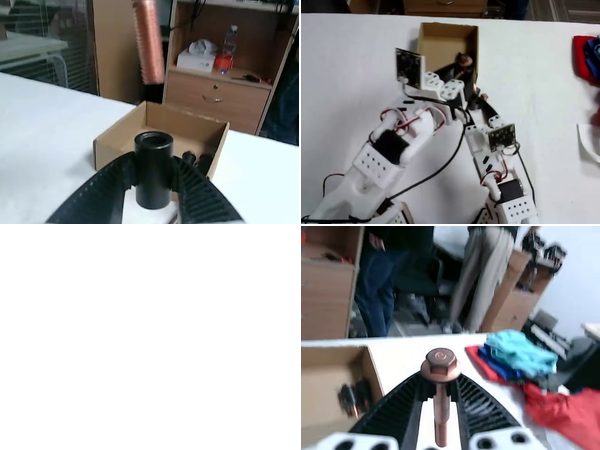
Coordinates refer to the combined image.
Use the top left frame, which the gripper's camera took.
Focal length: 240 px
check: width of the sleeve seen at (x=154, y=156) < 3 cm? Yes
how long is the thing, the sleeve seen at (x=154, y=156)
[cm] 4.4 cm
